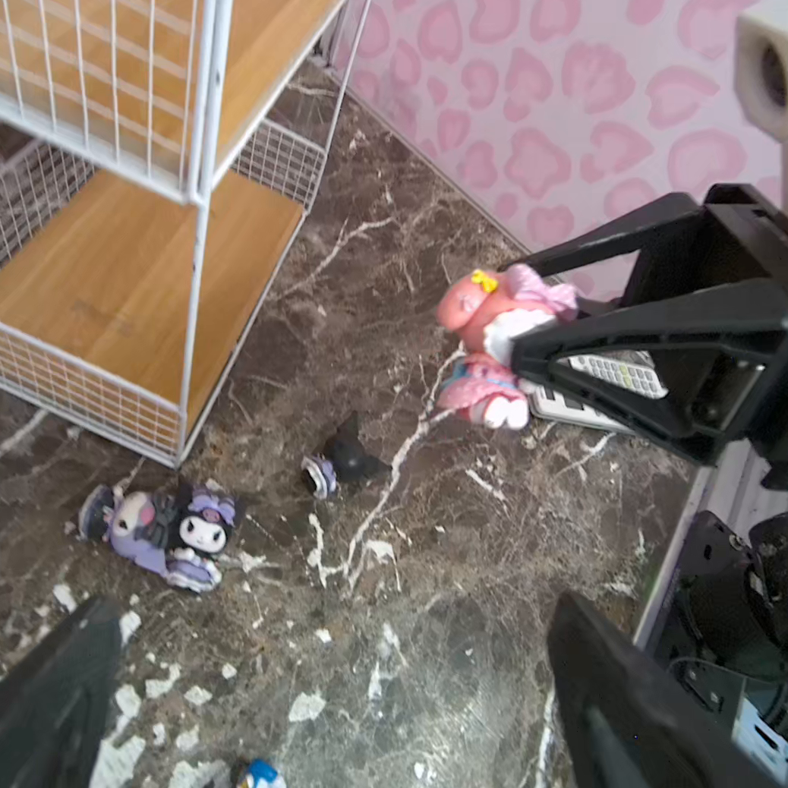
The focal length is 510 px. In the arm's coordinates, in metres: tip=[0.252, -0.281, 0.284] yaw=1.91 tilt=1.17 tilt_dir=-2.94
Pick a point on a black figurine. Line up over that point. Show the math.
Black figurine: pixel (341, 460)
Where the gripper would land: (183, 722)
Gap right in the picture ≈ 0.087 m
Gap up in the picture ≈ 0.151 m
Picture right, in the arm's axes = (cos(yaw), sin(yaw)) = (cos(1.91), sin(1.91)) = (-0.333, 0.943)
Picture up, in the arm's axes = (-sin(yaw), cos(yaw)) = (-0.943, -0.333)
Move = gap right · picture right + gap up · picture up = 0.087 · (-0.333, 0.943) + 0.151 · (-0.943, -0.333) = (-0.171, 0.032) m
New position = tip + move = (0.252, -0.281) + (-0.171, 0.032) = (0.081, -0.249) m
Distance to move = √((-0.171)² + 0.032²) = 0.174 m
Lined up before moving (within 0.02 m)? 0.174 ≥ 0.02, so no
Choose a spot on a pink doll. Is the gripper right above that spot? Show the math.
Pink doll: pixel (493, 305)
Where the gripper would land: (183, 722)
Gap right in the picture ≈ 0.071 m
Gap up in the picture ≈ 0.109 m
Picture right, in the arm's axes = (cos(yaw), sin(yaw)) = (cos(1.91), sin(1.91)) = (-0.333, 0.943)
Picture up, in the arm's axes = (-sin(yaw), cos(yaw)) = (-0.943, -0.333)
Move = gap right · picture right + gap up · picture up = 0.071 · (-0.333, 0.943) + 0.109 · (-0.943, -0.333) = (-0.126, 0.031) m
New position = tip + move = (0.252, -0.281) + (-0.126, 0.031) = (0.126, -0.250) m
Distance to move = √((-0.126)² + 0.031²) = 0.130 m
Lined up (within 0.02 m)? 0.130 ≥ 0.02, so no
